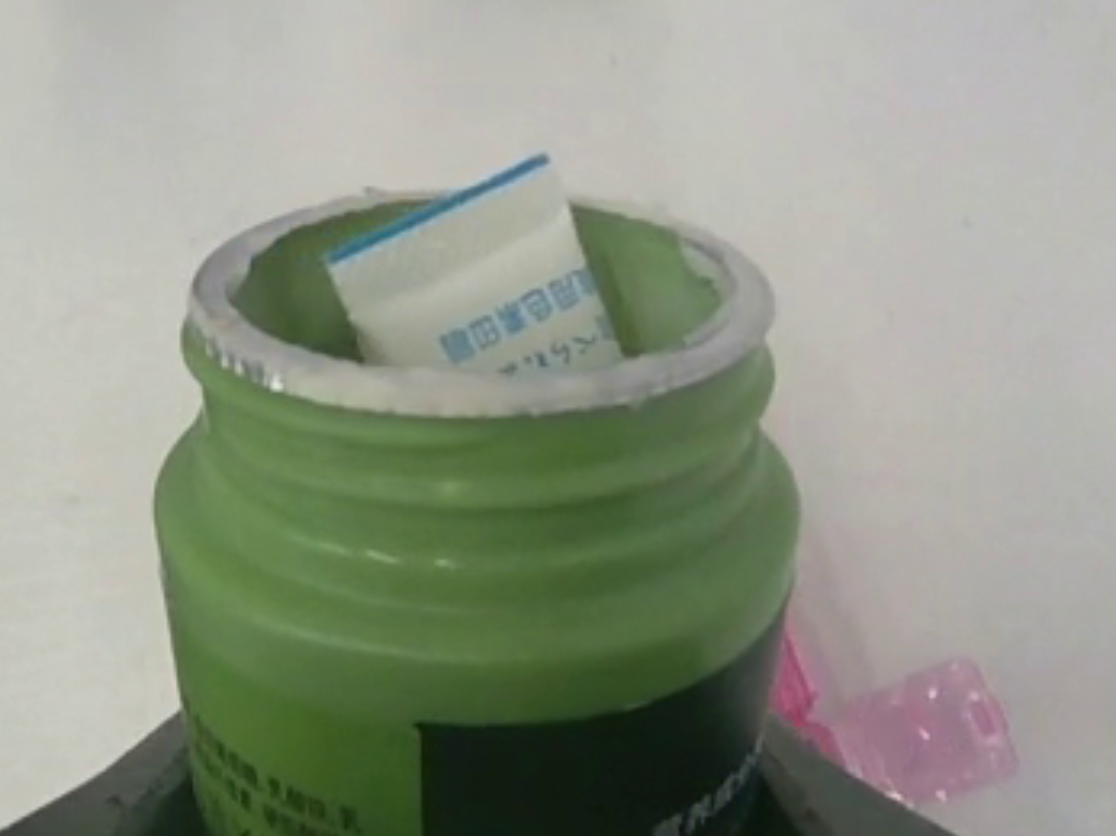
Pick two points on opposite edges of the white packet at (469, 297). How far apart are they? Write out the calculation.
Actual size ≈ 2.0 cm
Edge pixels: (359, 338), (582, 257)
Size in pixels = √((582 − 359)² + (338 − 257)²) = 237 px
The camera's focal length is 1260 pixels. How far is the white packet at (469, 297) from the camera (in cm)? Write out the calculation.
Distance = focal length × actual size ÷ size in pixels = 1260 × 2.0 ÷ 237 = 10.6 cm
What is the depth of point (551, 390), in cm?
7.6
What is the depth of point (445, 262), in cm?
10.4
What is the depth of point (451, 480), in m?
0.08
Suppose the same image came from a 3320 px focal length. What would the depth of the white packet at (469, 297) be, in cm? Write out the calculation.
Distance = focal length × actual size ÷ size in pixels = 3320 × 2.0 ÷ 237 = 28.0 cm
